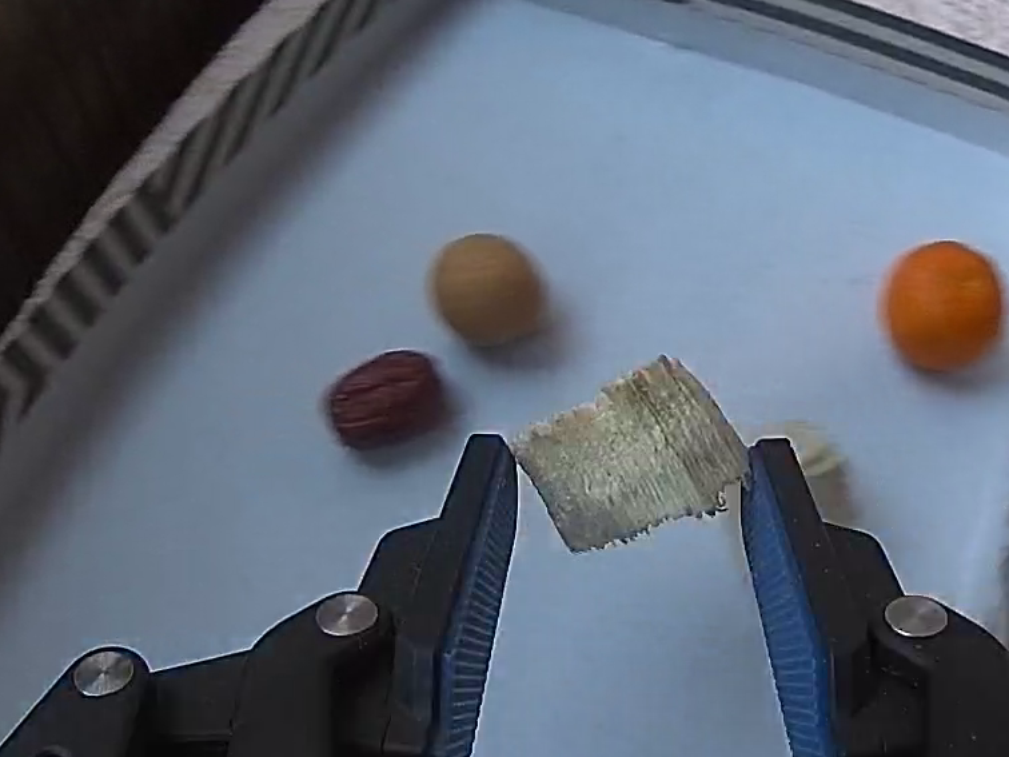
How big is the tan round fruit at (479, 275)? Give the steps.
True size ≈ 2.7 cm
Edge pixels: (461, 238), (512, 341)
Size in the image = √((512 - 461)² + (341 - 238)²) = 115 px
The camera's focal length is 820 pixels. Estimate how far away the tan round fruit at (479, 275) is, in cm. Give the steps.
Distance = focal length × true size / size in the image = 820 × 2.7 / 115 = 19.3 cm
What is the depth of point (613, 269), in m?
0.217
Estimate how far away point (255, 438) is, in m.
0.183
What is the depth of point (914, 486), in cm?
18.1
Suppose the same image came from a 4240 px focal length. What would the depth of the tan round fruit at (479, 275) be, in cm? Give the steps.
Distance = focal length × true size / size in the image = 4240 × 2.7 / 115 = 99.5 cm
